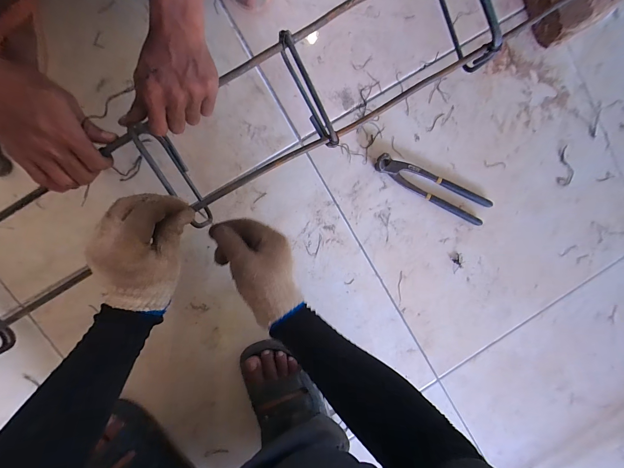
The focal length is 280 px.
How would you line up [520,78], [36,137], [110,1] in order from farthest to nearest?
[520,78]
[110,1]
[36,137]

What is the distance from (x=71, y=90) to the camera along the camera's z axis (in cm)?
40.4

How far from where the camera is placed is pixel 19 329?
0.413 meters

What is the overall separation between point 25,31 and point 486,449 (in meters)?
1.042

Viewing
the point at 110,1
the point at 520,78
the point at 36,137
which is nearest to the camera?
the point at 36,137

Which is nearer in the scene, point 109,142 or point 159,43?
point 159,43

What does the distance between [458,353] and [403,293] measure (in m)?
0.160

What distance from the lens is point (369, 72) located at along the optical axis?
0.462 metres

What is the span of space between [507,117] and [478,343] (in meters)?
0.416

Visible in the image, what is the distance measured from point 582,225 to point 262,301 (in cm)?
61.6

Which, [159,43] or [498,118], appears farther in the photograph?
[498,118]

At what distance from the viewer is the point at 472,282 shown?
51.9 centimetres

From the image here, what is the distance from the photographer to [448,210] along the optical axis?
1.627 ft

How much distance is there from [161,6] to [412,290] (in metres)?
0.525

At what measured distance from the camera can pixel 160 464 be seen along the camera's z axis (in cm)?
44.4

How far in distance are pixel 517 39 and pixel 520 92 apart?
0.293 ft

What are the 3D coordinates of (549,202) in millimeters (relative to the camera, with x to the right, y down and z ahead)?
(439, -59, 518)

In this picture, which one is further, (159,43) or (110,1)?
(110,1)

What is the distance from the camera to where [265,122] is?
0.450 metres

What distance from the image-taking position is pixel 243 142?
44.9 centimetres

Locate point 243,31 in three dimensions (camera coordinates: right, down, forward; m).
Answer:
(-0.109, -0.319, 0.442)

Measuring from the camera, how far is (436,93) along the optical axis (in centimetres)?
47.8

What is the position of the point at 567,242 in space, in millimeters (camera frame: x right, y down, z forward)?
(495, 16, 542)
